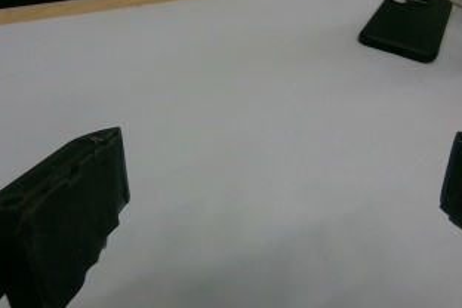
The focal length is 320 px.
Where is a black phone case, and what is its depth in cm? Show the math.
Position in the image: (406, 24)
Edge pixels: (375, 12), (443, 33)
Size in pixels = √((443 − 375)² + (33 − 12)²) = 71 px
True size ≈ 7.3 cm
Depth = focal length × true size / size in pixels = 320 × 7.3 / 71 = 32.9 cm
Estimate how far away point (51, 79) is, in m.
0.256
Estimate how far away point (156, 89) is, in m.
0.253
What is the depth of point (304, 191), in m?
0.192
